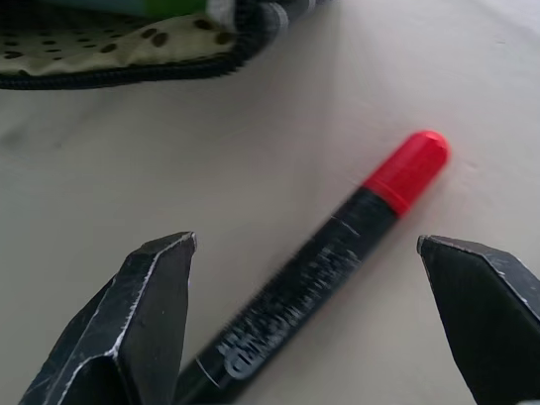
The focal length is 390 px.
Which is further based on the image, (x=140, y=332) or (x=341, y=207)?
(x=341, y=207)

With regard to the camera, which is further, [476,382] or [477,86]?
[477,86]

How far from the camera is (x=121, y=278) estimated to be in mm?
70

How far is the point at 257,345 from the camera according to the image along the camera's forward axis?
119mm

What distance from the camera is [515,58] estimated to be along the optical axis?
0.446ft

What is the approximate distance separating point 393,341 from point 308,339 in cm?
2.6

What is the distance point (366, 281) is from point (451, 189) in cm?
4.2

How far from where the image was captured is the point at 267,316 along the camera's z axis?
121 millimetres

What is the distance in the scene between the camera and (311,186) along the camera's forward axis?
0.445ft

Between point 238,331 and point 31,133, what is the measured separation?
11.7 centimetres

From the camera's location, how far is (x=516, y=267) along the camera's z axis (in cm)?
7.1

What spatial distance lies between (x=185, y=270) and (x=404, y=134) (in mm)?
88

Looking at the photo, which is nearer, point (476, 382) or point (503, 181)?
point (476, 382)

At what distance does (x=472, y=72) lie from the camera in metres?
0.14

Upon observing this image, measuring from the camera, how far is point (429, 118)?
0.440ft

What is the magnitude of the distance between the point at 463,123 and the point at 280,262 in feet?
0.26

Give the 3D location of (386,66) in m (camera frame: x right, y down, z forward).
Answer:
(0.042, -0.049, 0.140)

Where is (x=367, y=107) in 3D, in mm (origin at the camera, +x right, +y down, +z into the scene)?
(35, -34, 138)

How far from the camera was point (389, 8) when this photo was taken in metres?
0.15

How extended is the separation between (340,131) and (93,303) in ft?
0.33

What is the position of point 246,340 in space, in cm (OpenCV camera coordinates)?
(-0.7, 4.2, 11.9)
